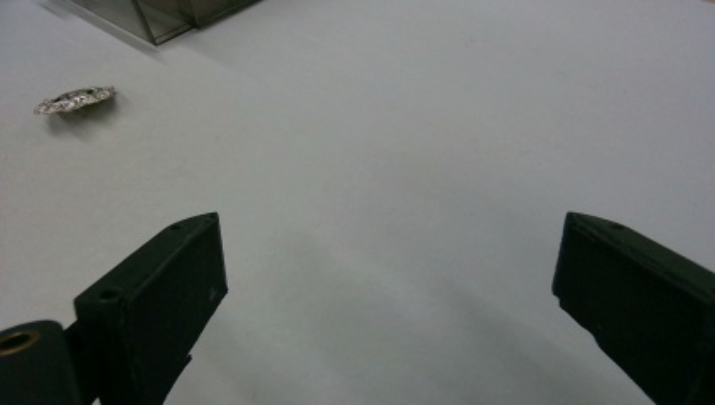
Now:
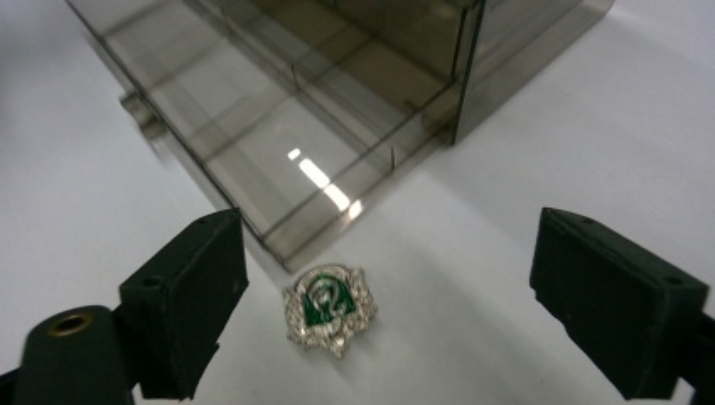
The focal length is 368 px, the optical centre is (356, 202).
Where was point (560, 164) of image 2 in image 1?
[275, 33]
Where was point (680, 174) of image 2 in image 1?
[348, 32]
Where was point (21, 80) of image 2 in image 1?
out of view
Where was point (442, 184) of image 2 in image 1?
[190, 48]
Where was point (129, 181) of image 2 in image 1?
out of view
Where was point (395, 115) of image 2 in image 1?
[167, 19]
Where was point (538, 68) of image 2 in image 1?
out of view
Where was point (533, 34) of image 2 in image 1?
out of view
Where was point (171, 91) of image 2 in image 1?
out of view
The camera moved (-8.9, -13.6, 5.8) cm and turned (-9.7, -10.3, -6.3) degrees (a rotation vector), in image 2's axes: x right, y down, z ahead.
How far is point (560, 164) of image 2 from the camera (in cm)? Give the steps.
In image 1: (275, 33)
Lens distortion: small
Without the rotation = (275, 33) rotated by (9.7, 10.3, 6.3) degrees = (362, -50)
Shift in y = -50 - 164 = -214 px
Pixels from centre = -50 - 202 = -252 px
Depth = (focal length × move down - pixels from centre × move ahead) / shift = (368 × (-13.6) - (-252) × 5.8) / (-214) = (-5004.8 - (-1461.6)) / (-214) = -3543.2 / (-214) = 16.6 cm
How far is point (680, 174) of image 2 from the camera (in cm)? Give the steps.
In image 1: (348, 32)
Lens distortion: small
Without the rotation = (348, 32) rotated by (9.7, 10.3, 6.3) degrees = (442, -51)
Shift in x = 442 - 680 = -238 px
Pixels from centre = 442 - 356 = 86 px
Depth = (focal length × move right - pixels from centre × move ahead) / shift = (368 × (-8.9) - 86 × 5.8) / (-238) = (-3275.2 - 498.8) / (-238) = -3774 / (-238) = 15.9 cm
